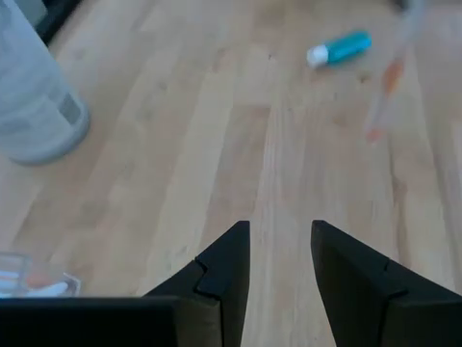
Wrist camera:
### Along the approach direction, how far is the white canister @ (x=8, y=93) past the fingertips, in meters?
0.184 meters

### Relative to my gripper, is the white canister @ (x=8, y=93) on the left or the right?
Left

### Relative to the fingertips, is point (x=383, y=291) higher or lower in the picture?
Lower

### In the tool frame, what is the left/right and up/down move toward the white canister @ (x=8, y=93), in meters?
Left 0.226 meters, then up 0.032 meters

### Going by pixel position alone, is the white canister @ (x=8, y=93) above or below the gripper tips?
Above

